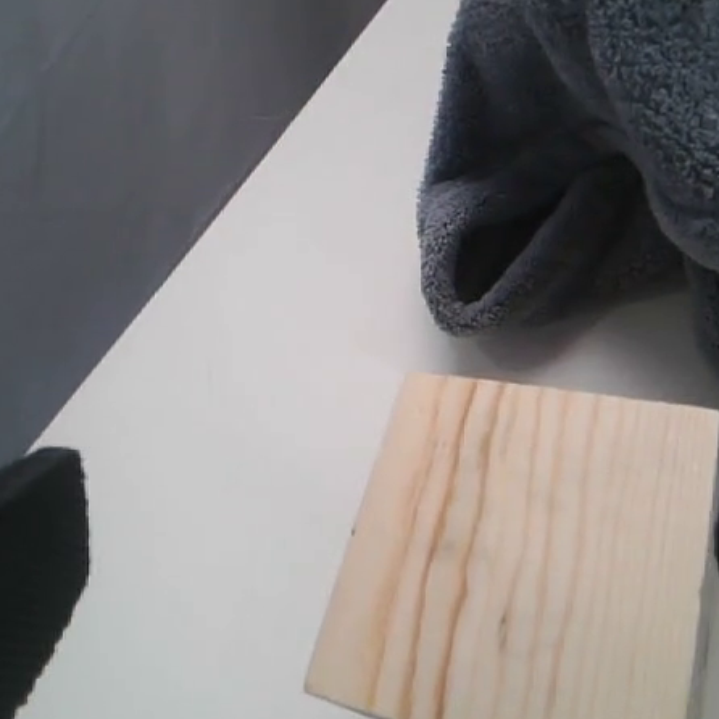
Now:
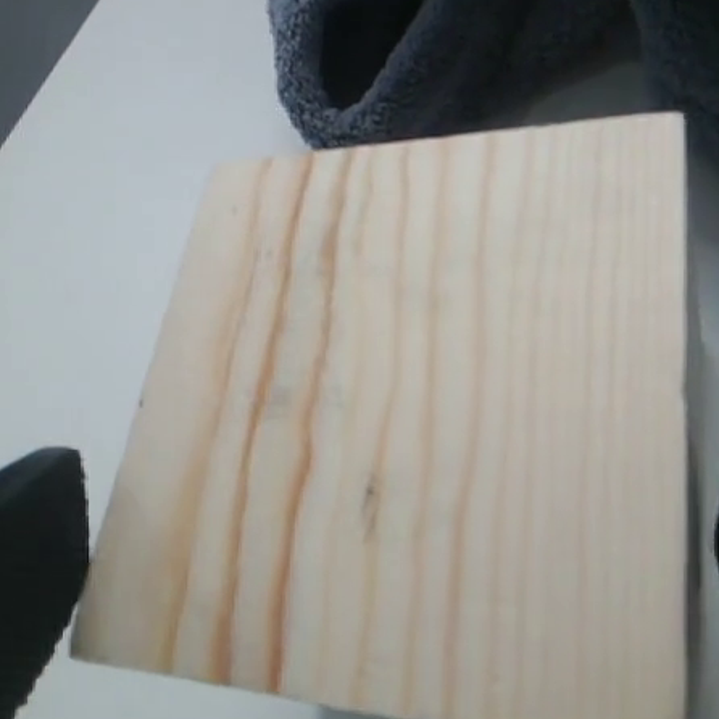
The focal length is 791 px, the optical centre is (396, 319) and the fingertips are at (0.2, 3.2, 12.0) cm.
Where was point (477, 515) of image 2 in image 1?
[568, 650]
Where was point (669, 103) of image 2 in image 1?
[708, 346]
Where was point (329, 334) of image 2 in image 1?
[482, 510]
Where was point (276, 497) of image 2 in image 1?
[443, 612]
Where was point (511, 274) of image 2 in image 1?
[600, 493]
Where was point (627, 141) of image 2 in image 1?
[684, 422]
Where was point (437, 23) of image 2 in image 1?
[544, 254]
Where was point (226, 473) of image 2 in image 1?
[410, 590]
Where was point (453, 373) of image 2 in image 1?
[560, 554]
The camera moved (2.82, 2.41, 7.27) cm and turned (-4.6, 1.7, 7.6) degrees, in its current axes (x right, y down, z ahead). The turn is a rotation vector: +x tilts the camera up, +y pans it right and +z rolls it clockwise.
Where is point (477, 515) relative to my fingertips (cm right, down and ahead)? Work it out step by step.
Same point in image 1: (568, 650)
Lens distortion: small
With the camera's turn undone = (568, 650) rotated by (4.6, -1.7, -7.6) degrees = (576, 553)
Disparity in x = 576 − 477 = 99 px
Pixels from centre = 576 − 396 = 180 px
Depth = (focal length × move right − pixels from centre × move ahead) / disparity = (791 × 2.82 − 180 × 7.27) / 99 = (2230.62 − 1308.6) / 99 = 922.02 / 99 = 9.3 cm
Right of the camera = (x − centre x) × depth / focal length = (477 − 396) × 9.3 / 791 = 1.0 cm
Down from the camera = (y − centre y) × depth / focal length = (515 − 319) × 9.3 / 791 = 2.3 cm
From the fingertips = (right, down, depth) − fingertips = (1.0, 2.3, 9.3) − (0.2, 3.2, 12.0) = (0.8, -0.9, -2.7) cm
If I closed now, would that point be between the fingertips? maybe
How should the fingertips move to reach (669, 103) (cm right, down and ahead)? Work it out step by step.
Same point in image 1: (708, 346)
Lens distortion: small
With the camera's turn undone = (708, 346) rotated by (4.6, -1.7, -7.6) degrees = (679, 243)
Disparity in y = 243 − 103 = 140 px
Pixels from centre = 243 − 319 = -76 px
Depth = (focal length × move down − pixels from centre × move ahead) / disparity = (791 × 2.41 − (-76) × 7.27) / 140 = (1906.31 − (-552.52)) / 140 = 2458.83 / 140 = 17.6 cm
Right of the camera = (x − centre x) × depth / focal length = (669 − 396) × 17.6 / 791 = 6.1 cm
Down from the camera = (y − centre y) × depth / focal length = (103 − 319) × 17.6 / 791 = -4.8 cm
From the fingertips = (right, down, depth) − fingertips = (6.1, -4.8, 17.6) − (0.2, 3.2, 12.0) = (5.9, -8.0, 5.6) cm
If I closed now, would that point be between the fingertips? no
